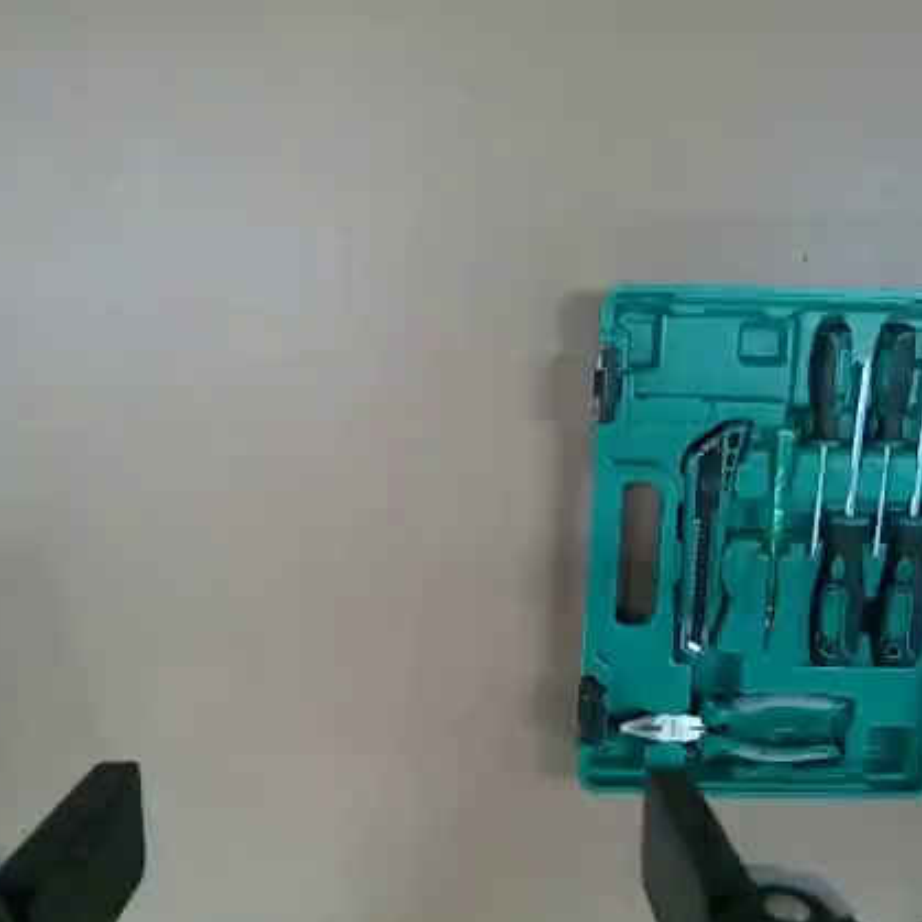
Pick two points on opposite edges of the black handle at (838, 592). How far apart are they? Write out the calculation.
Physical size ≈ 10.5 cm
Endpoints: (834, 662), (844, 515)
Size in pixels = √((844 − 834)² + (662 − 515)²) = 147 px
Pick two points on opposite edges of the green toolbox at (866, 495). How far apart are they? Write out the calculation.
Physical size ≈ 35.1 cm
Endpoints: (859, 792), (872, 293)
Size in pixels = √((872 − 859)² + (792 − 293)²) = 499 px
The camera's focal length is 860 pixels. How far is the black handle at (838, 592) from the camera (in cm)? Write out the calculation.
Distance from the camera = focal length × physical size ÷ size in pixels = 860 × 10.5 ÷ 147 = 61.4 cm
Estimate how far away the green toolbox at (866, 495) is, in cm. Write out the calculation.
Distance from the camera = focal length × physical size ÷ size in pixels = 860 × 35.1 ÷ 499 = 60.5 cm
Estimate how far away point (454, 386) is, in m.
0.588
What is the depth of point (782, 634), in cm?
59.6
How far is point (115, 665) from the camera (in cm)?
63.0
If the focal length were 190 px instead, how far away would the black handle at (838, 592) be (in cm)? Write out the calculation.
Distance from the camera = focal length × physical size ÷ size in pixels = 190 × 10.5 ÷ 147 = 13.6 cm
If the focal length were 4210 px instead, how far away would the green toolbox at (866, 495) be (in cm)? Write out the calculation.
Distance from the camera = focal length × physical size ÷ size in pixels = 4210 × 35.1 ÷ 499 = 296.1 cm
